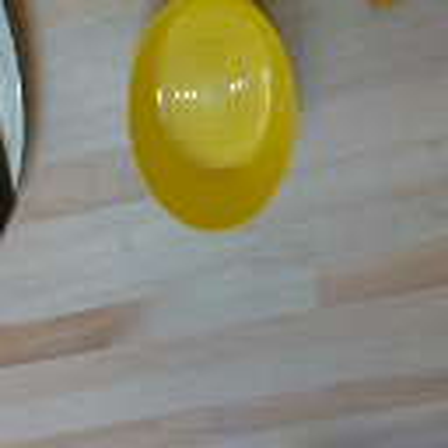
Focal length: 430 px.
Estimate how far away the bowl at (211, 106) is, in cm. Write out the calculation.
Actual span ≈ 12.1 cm
Edges: (131, 115), (295, 115)
Span in pixels = 295 - 131 = 164 px
Distance = focal length * actual span / span in pixels = 430 * 12.1 / 164 = 31.7 cm
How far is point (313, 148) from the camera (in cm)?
34.9
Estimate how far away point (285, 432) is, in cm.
46.6
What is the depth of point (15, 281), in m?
0.40
